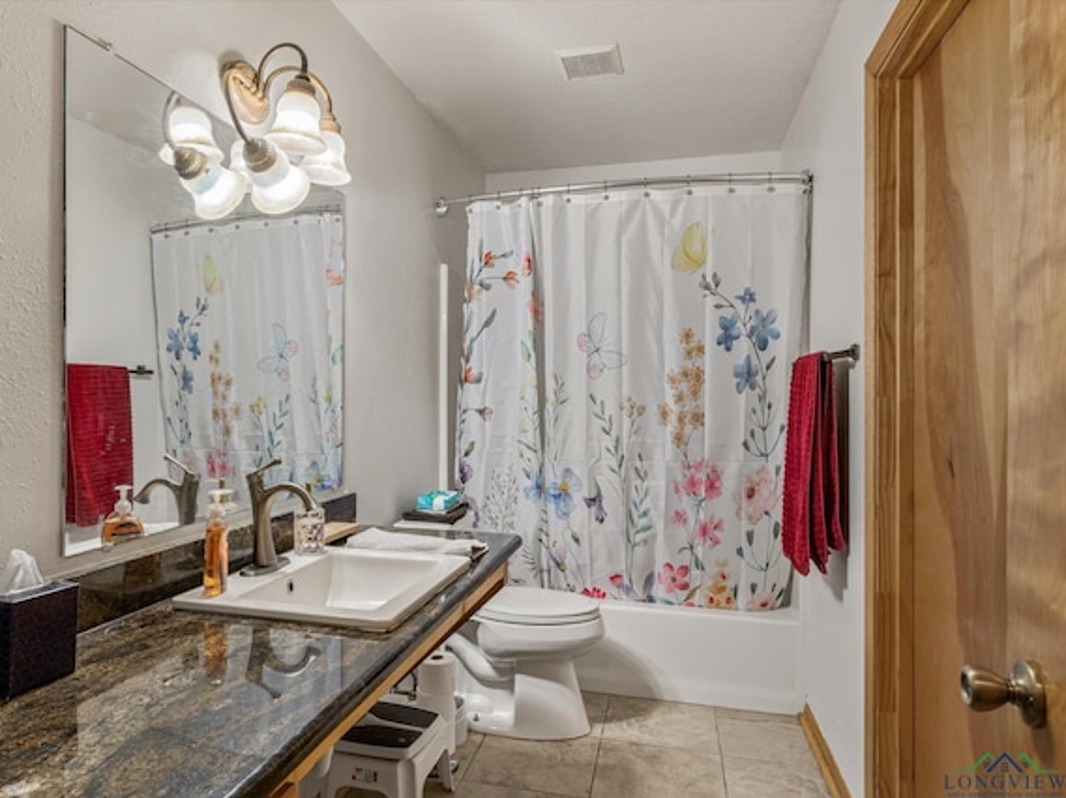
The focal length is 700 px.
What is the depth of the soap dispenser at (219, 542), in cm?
142.9
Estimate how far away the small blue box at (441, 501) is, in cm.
272.3
